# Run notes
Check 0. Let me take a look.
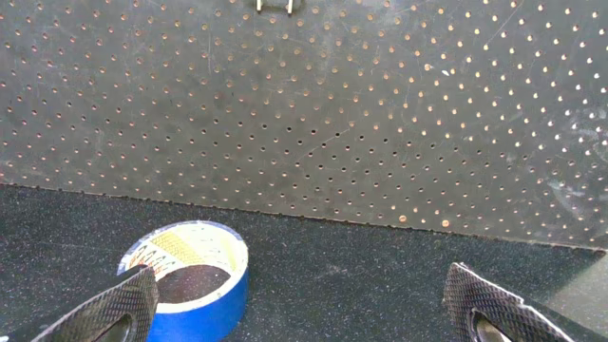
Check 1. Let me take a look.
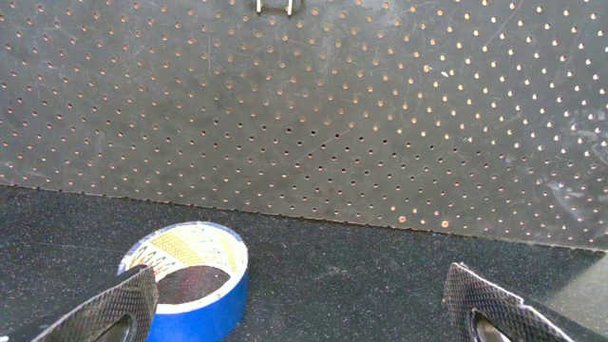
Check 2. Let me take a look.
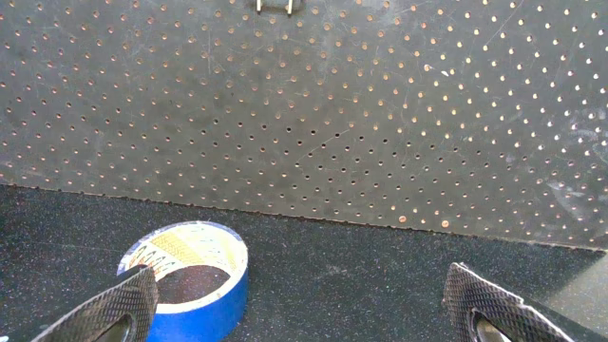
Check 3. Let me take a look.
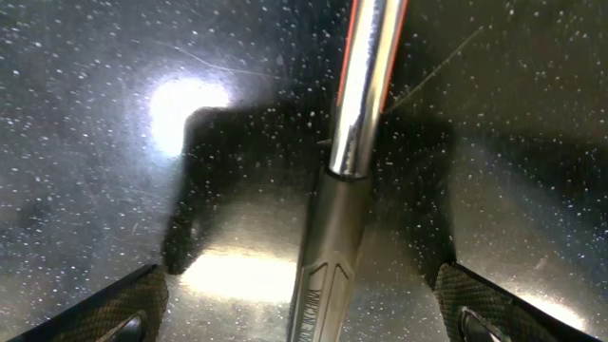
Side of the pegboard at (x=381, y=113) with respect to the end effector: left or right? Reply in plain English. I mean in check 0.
To bring the tool in line with the pegboard at (x=381, y=113), nudge it right.
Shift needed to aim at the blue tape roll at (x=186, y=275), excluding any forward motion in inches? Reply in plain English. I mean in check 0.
Lining the jaws up with the blue tape roll at (x=186, y=275) requires a translation of 4.2 inches to the left and 5.4 inches down.
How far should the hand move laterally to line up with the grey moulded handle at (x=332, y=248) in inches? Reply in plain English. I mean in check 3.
For the fingers to line up with the grey moulded handle at (x=332, y=248), the hand should shift 0.3 inches to the right.
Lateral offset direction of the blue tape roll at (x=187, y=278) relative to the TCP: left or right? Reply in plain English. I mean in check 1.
Compared with the jaws, the blue tape roll at (x=187, y=278) is off to the left.
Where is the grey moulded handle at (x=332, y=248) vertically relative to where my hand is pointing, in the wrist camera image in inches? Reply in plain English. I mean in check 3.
The TCP, moving up or down in the tool frame to center on the grey moulded handle at (x=332, y=248), needs to go 0.5 inches up.
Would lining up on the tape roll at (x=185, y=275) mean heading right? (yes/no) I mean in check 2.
no
